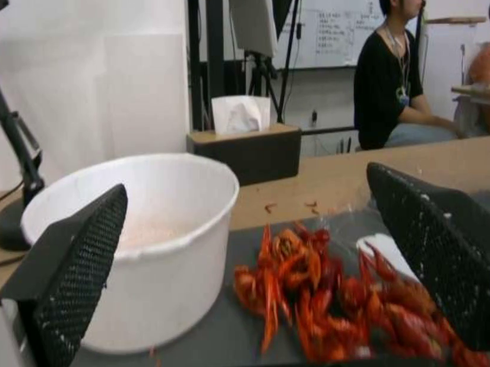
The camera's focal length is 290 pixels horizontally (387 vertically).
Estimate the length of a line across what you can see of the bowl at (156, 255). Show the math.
Actual size ≈ 21.6 cm
Edge pixels: (106, 161), (194, 325)
Size in pixels = √((194 − 106)² + (325 − 161)²) = 186 px
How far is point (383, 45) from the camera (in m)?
1.671
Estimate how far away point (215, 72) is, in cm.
78.1
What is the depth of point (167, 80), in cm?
58.1
